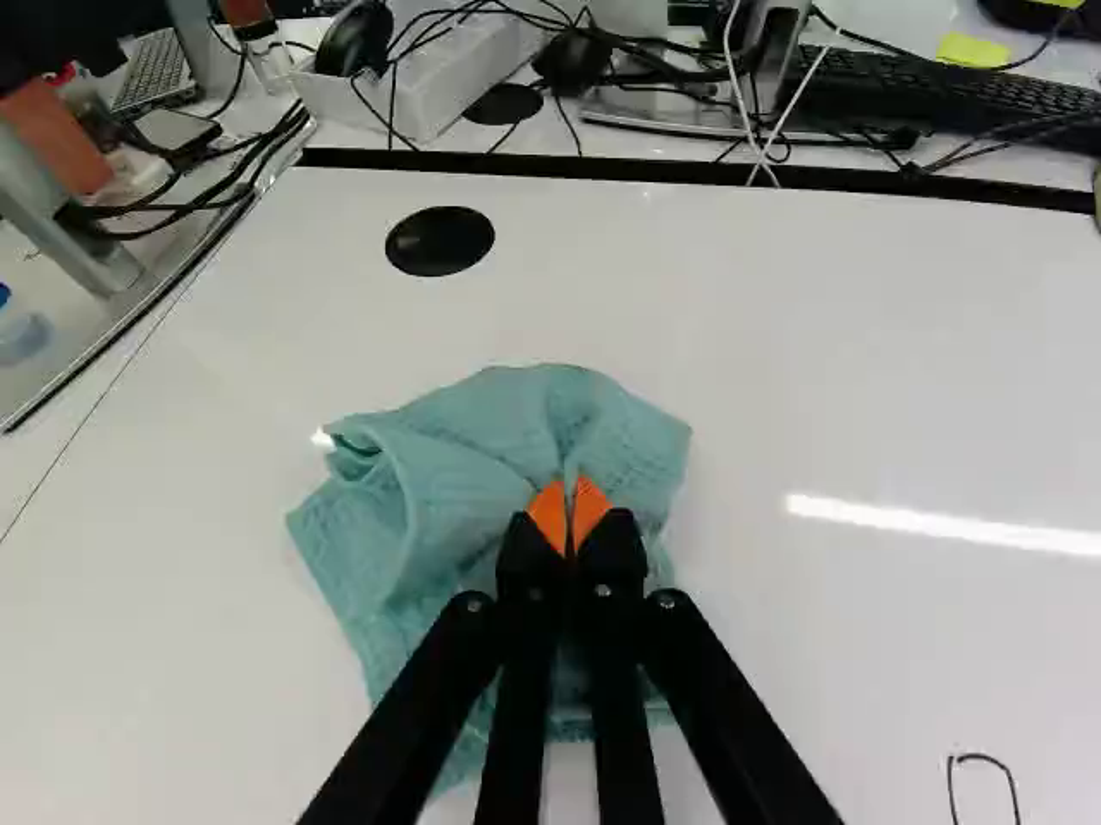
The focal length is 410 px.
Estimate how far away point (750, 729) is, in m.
0.089
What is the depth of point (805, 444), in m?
0.232
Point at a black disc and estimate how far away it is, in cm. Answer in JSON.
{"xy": [437, 241], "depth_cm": 32.8}
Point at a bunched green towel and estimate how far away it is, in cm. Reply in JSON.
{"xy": [499, 449], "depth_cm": 19.9}
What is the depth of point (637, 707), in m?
0.095
